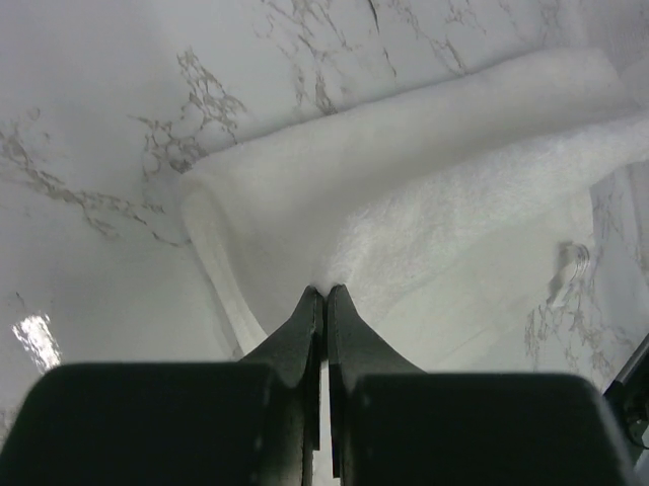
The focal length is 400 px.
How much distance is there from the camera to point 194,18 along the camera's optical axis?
236 mm

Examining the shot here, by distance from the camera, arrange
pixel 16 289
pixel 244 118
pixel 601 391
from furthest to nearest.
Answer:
1. pixel 601 391
2. pixel 244 118
3. pixel 16 289

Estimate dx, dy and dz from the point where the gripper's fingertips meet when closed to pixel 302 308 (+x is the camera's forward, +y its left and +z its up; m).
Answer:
(-0.033, 0.006, 0.000)

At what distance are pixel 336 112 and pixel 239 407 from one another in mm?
277

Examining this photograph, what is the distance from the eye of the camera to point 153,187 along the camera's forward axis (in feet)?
0.736

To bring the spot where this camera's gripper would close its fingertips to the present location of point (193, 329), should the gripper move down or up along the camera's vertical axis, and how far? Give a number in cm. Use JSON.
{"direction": "down", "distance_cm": 3.2}

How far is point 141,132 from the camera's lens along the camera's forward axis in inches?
8.72

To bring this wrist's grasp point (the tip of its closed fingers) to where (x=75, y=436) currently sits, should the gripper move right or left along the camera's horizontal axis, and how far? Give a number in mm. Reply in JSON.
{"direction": "left", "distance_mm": 18}

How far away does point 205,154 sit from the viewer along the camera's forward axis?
0.786ft

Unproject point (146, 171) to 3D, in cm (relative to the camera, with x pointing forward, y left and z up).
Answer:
(22.3, 10.4, 4.1)

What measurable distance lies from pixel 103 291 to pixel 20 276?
0.037 m

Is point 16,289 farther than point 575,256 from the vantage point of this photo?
No

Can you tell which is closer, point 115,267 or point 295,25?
point 115,267

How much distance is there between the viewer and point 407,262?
0.188 m

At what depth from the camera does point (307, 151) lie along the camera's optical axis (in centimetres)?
26.7

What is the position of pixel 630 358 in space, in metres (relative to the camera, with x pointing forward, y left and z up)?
(0.521, -0.398, -0.152)

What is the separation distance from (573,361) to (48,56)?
0.541m

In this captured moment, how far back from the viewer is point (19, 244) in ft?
0.634

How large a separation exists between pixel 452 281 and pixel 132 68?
28.4 cm

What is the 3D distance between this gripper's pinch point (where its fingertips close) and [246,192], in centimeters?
11.9

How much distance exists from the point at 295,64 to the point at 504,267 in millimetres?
267

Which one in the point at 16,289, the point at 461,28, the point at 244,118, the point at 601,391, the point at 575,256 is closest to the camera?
the point at 16,289

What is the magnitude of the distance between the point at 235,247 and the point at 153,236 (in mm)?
47

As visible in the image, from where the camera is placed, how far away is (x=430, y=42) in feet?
1.102

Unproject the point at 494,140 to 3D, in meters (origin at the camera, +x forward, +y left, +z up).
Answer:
(0.342, -0.142, 0.090)

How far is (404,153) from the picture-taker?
30.0 cm

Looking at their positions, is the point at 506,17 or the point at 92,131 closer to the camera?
the point at 92,131
